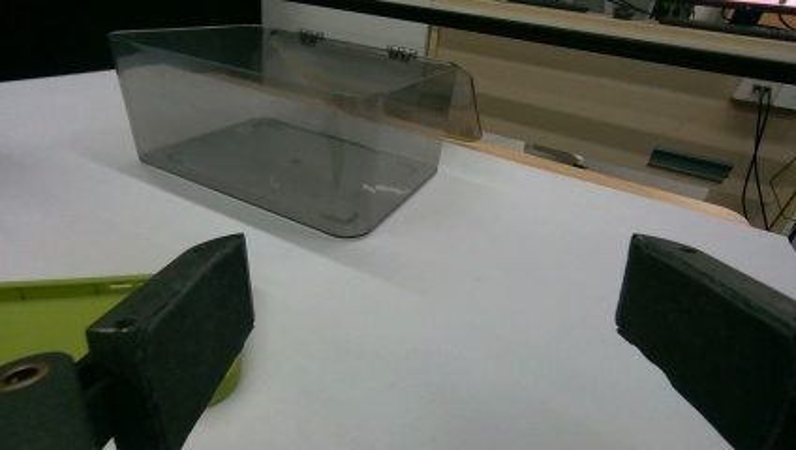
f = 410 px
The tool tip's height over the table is 93 millimetres.
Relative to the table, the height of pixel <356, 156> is 60 millimetres.
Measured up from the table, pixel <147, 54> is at 92 millimetres.
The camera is 155 millimetres above the table.
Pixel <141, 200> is 0 millimetres above the table.
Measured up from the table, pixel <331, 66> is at 72 millimetres.
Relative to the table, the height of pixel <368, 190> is 35 millimetres.
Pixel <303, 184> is 33 millimetres above the table.
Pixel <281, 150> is 52 millimetres above the table.
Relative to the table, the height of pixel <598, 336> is 0 millimetres.
